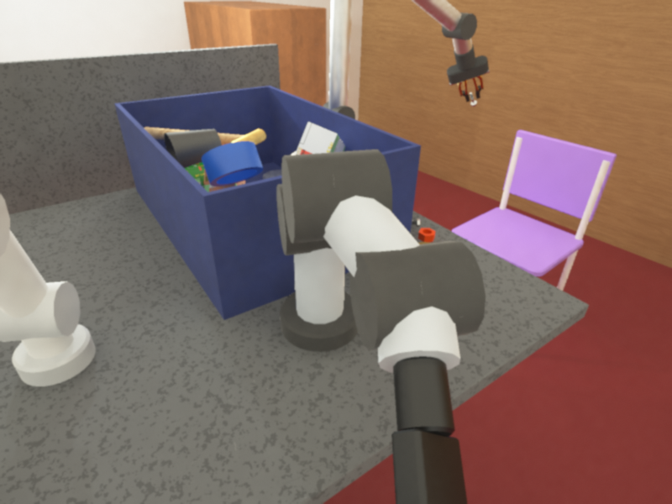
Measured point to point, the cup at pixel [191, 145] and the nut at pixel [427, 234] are 20 inches apart.
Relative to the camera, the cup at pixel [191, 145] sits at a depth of 32 inches.
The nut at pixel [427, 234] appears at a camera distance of 36 inches.
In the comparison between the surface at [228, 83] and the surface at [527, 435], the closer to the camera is the surface at [228, 83].
